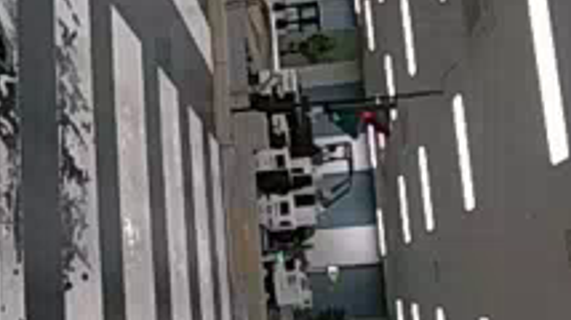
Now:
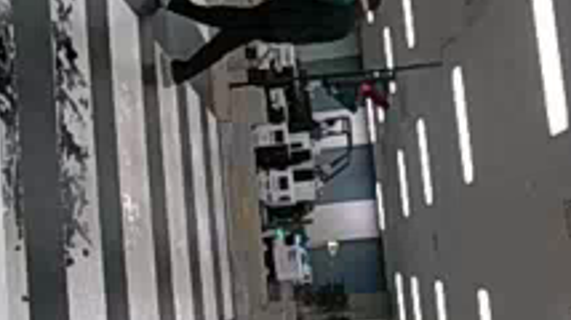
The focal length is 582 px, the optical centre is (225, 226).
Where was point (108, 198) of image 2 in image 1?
[108, 222]
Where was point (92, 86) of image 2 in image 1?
[94, 111]
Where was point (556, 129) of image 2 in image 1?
[557, 158]
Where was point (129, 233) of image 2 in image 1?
[129, 257]
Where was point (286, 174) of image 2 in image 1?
[287, 199]
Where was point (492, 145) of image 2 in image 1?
[493, 173]
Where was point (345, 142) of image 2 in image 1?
[346, 168]
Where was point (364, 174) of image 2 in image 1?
[364, 200]
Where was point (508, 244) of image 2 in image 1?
[509, 272]
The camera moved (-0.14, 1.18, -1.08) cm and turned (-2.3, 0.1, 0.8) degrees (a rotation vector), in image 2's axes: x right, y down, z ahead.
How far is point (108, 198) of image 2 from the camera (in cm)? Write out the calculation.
In image 1: (108, 222)
Lens distortion: small
Without the rotation = (108, 222) rotated by (2.3, -0.1, -0.8) degrees = (107, 200)
Disparity in y = 200 - 198 = 2 px, too small to triangulate
Estimated depth: about 299.0 cm
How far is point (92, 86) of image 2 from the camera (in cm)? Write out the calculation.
In image 1: (94, 111)
Lens distortion: small
Without the rotation = (94, 111) rotated by (2.3, -0.1, -0.8) degrees = (90, 88)
Disparity in x = 90 - 92 = -2 px, too small to triangulate
Estimated depth: about 291.4 cm
